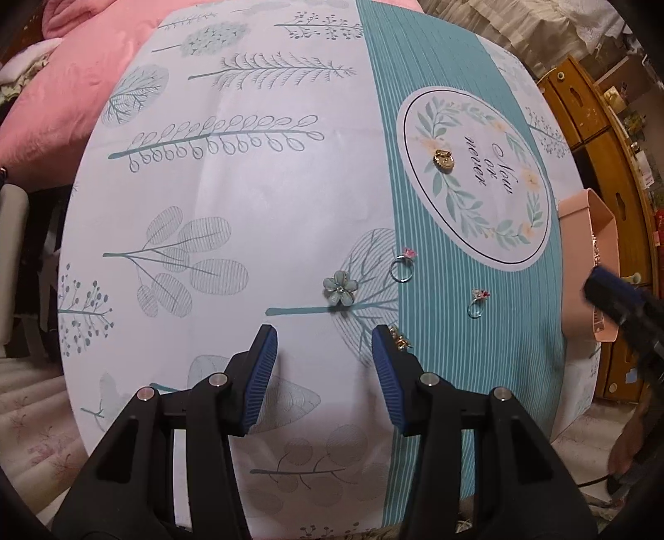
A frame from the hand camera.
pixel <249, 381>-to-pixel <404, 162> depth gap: 4.1 inches
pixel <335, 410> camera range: 5.8 inches
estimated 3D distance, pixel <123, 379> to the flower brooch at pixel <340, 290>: 6.9 inches
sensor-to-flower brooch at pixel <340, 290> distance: 6.3 inches
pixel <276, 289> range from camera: 6.1 inches
